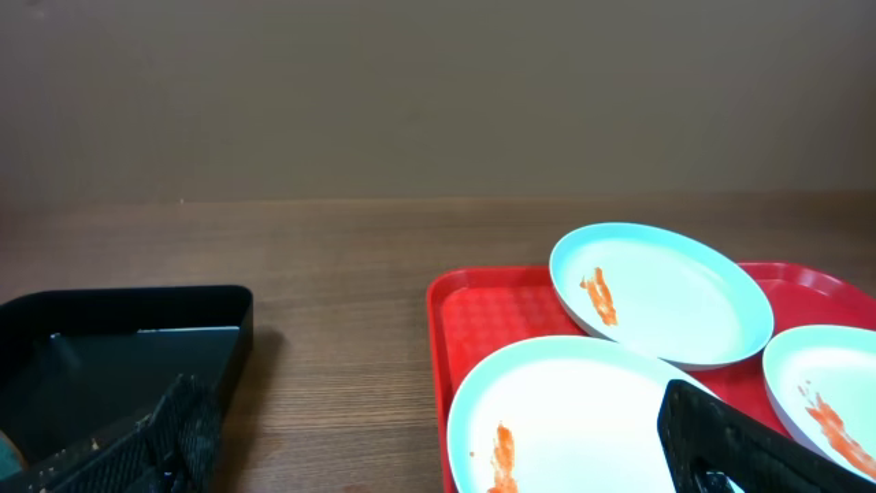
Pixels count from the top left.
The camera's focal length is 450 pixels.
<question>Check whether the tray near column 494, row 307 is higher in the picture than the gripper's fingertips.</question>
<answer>Yes.</answer>
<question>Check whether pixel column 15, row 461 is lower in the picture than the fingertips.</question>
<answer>Yes.</answer>
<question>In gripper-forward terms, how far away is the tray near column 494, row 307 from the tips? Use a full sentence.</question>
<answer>Moving straight along its axis, the tool tip reaches the level of the tray near column 494, row 307 after 26.3 centimetres.</answer>
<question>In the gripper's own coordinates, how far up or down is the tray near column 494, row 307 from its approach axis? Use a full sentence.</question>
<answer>The up/down move of the end effector in its own frame that lines it up with the tray near column 494, row 307 is 15.0 centimetres down.</answer>
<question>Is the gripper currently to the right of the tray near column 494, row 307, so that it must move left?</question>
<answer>No</answer>
